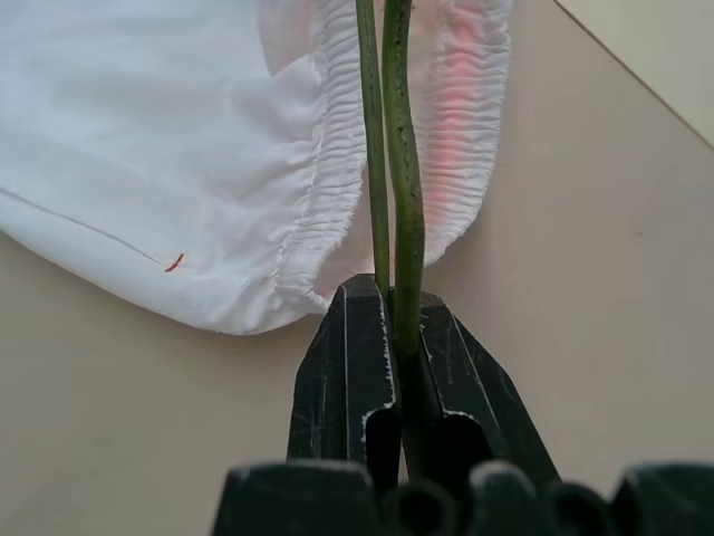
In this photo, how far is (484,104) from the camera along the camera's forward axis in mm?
155

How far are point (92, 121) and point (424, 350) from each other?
0.679 ft

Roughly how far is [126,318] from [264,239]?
6.3 centimetres

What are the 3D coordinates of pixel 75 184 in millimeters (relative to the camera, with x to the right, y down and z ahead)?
(-118, -35, 188)

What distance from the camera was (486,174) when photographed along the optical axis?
0.504 feet

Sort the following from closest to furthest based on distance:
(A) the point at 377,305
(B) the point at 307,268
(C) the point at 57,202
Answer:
1. (A) the point at 377,305
2. (B) the point at 307,268
3. (C) the point at 57,202

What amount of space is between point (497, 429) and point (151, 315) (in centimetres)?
14.3

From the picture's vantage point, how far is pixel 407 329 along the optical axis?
0.225 feet

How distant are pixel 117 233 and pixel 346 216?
0.101 m

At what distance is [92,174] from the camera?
0.190m

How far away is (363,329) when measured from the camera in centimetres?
6.8

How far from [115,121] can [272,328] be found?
132mm

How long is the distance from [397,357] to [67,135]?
20.2 cm

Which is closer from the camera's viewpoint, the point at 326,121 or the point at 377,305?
the point at 377,305

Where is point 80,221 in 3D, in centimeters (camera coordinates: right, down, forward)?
(-11.0, -1.8, 17.9)

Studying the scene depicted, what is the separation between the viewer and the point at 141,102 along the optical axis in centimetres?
20.8

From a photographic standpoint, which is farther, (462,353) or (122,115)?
(122,115)

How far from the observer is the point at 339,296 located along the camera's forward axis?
0.076m

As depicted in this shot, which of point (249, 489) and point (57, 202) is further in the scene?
point (57, 202)

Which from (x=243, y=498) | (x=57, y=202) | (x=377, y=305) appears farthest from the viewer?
(x=57, y=202)

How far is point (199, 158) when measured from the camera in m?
0.192

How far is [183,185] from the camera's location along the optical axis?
0.187 m

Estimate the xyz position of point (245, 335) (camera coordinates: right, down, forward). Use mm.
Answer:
(-38, 25, 161)
